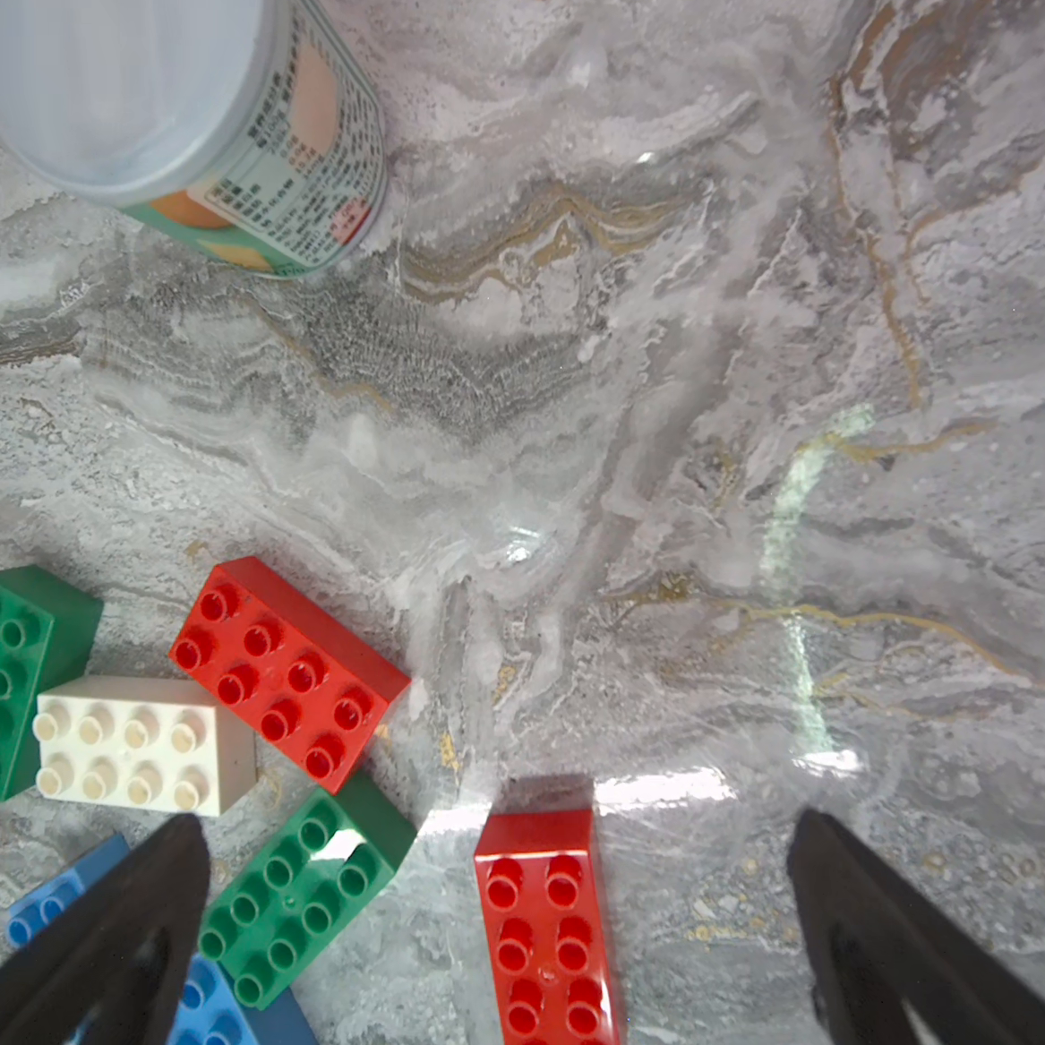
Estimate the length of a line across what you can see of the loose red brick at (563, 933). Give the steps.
Physical size ≈ 3.1 cm
Edges: (488, 943), (605, 928)
Size in the image = sqrt((605 - 488)^2 + (943 - 928)^2) = 118 px
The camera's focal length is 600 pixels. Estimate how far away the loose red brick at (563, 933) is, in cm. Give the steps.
Distance from the camera = focal length * physical size / size in the image = 600 * 3.1 / 118 = 15.8 cm
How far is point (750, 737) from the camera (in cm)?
16.5
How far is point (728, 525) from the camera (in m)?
0.164
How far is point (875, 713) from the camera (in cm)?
15.9
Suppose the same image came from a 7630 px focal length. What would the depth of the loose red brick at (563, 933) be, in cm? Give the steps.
Distance from the camera = focal length * physical size / size in the image = 7630 * 3.1 / 118 = 200.4 cm
